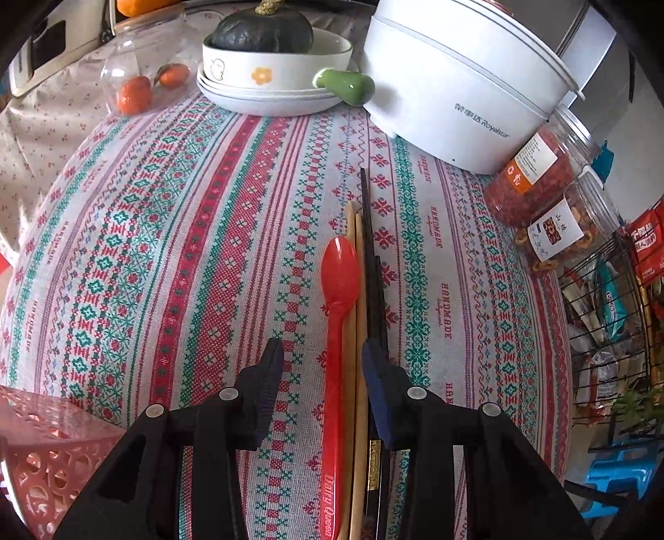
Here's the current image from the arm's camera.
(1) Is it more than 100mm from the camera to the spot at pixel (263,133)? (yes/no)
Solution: yes
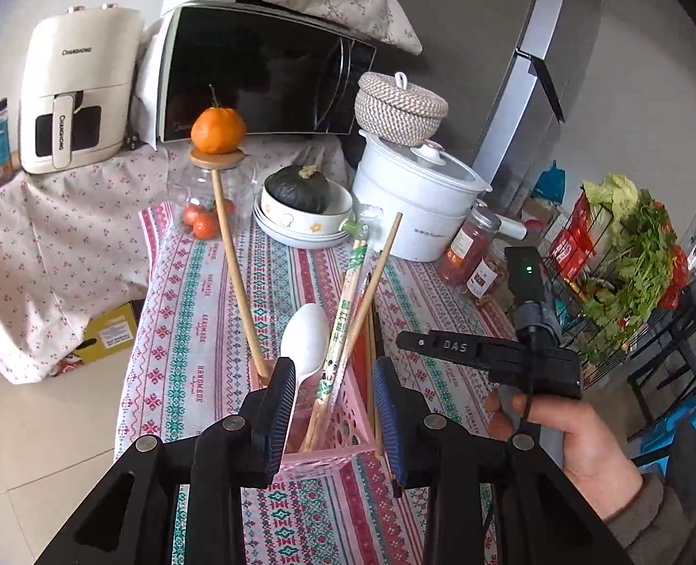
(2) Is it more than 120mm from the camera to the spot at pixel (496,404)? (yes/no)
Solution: yes
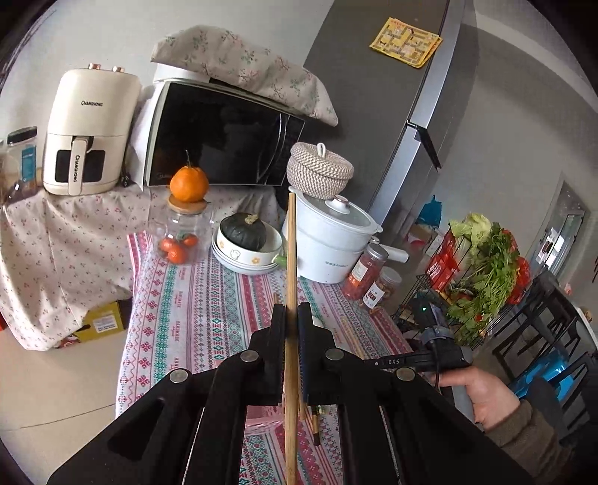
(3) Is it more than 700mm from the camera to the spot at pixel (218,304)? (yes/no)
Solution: no
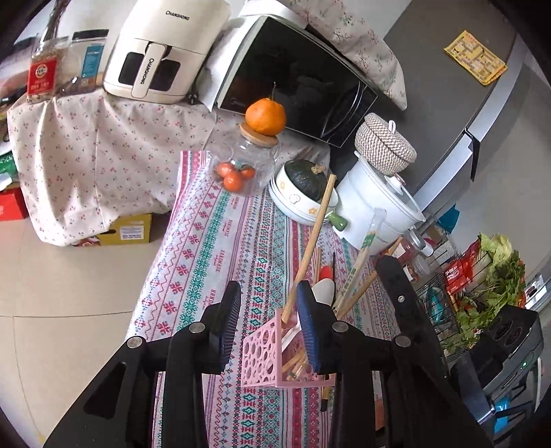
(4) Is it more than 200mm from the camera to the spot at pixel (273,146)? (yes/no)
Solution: yes
